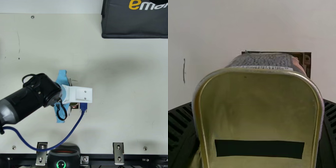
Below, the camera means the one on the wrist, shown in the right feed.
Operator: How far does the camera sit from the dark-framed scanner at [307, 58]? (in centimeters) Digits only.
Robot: 16
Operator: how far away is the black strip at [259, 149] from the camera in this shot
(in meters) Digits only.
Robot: 0.10
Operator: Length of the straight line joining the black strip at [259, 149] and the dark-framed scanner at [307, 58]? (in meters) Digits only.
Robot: 0.09
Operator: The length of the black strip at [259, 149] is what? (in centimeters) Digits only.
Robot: 4
